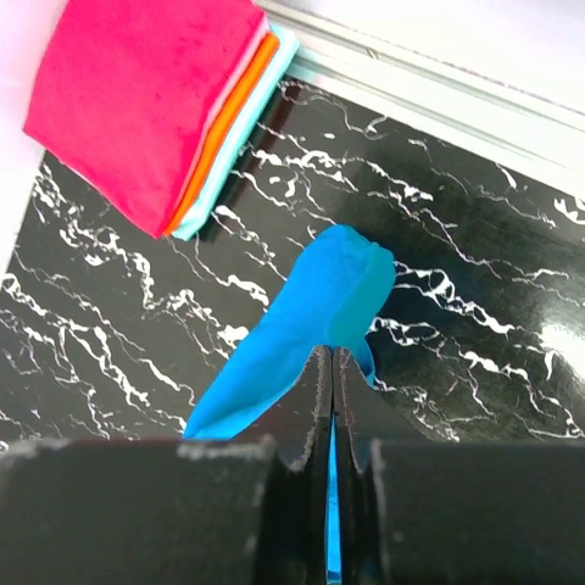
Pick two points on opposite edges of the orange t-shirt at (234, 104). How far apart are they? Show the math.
Real size ~ 21.7 cm
Edges: (164, 234), (273, 34)
Apparent size = sqrt((273 - 164)**2 + (234 - 34)**2) = 228 px
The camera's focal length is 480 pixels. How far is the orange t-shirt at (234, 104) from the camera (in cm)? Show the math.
Depth = focal length * real size / apparent size = 480 * 21.7 / 228 = 45.7 cm
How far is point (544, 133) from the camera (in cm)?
37.9
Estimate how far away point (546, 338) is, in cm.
38.4
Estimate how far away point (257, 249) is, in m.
0.482
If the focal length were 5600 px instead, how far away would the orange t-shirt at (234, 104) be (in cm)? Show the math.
Depth = focal length * real size / apparent size = 5600 * 21.7 / 228 = 533.0 cm
